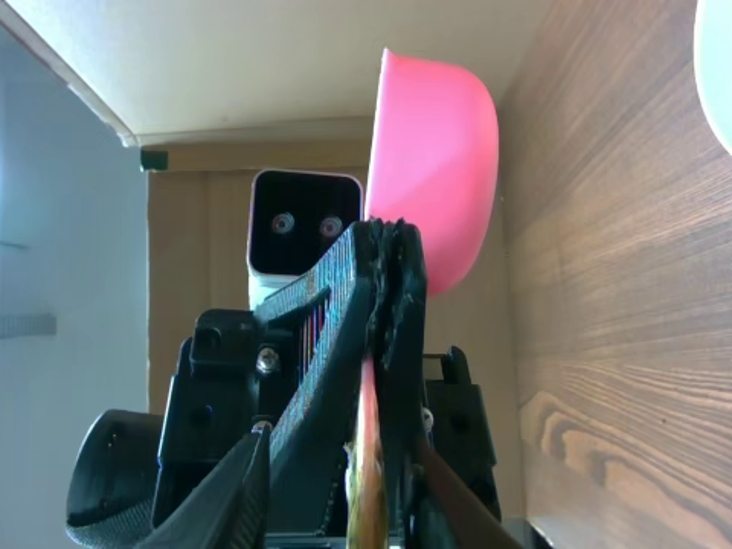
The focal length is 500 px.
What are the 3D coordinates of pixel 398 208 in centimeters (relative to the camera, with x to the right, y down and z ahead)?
(0.8, -1.6, 12.2)

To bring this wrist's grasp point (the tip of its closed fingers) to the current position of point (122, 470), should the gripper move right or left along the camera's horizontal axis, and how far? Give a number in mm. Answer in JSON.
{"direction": "left", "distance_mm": 93}

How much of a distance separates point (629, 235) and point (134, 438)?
517 mm

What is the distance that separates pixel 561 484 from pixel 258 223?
0.74 metres

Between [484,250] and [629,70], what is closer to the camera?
[629,70]

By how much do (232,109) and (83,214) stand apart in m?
1.88

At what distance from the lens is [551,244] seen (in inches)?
29.97

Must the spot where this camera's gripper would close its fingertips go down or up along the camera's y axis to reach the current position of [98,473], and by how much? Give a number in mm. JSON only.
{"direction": "down", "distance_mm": 46}

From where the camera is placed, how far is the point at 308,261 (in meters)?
0.18

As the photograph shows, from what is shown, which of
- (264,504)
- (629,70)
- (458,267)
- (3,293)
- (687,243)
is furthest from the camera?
(3,293)

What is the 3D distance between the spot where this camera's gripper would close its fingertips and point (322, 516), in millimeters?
30

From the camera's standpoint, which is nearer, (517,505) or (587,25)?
(587,25)

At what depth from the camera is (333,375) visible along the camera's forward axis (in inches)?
3.78

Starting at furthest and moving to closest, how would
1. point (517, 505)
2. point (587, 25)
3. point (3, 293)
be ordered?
1. point (3, 293)
2. point (517, 505)
3. point (587, 25)

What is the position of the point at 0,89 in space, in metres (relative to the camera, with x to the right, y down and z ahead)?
(-1.836, -0.933, 2.348)

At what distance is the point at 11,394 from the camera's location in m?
2.32

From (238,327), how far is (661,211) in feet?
1.51

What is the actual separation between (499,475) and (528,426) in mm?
114

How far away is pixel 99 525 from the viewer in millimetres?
189

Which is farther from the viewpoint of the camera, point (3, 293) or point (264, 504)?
point (3, 293)

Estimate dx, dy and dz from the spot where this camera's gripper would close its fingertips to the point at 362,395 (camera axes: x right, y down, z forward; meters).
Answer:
(0.005, -0.011, 0.004)

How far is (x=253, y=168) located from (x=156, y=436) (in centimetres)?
88.9

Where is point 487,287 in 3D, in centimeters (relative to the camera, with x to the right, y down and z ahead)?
(23.3, 2.5, 97.5)

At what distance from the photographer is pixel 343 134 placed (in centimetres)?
103.5

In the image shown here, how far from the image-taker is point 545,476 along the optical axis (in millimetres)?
824

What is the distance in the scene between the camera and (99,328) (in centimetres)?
236.3

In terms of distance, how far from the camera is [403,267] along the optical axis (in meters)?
0.09
